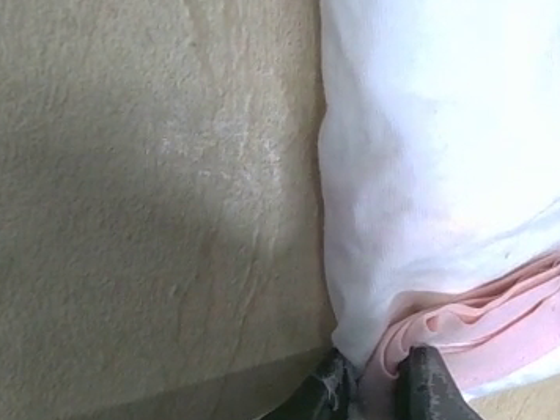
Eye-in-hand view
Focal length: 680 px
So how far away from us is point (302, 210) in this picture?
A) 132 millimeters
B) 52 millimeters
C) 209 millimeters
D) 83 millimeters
A) 132 millimeters
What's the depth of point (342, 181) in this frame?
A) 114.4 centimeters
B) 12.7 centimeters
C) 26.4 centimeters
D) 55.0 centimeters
B) 12.7 centimeters
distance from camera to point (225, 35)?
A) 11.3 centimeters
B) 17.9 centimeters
A) 11.3 centimeters
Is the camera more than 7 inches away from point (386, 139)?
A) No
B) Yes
A) No
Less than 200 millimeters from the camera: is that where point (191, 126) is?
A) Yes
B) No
A) Yes
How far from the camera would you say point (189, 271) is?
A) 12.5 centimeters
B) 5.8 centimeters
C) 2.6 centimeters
A) 12.5 centimeters
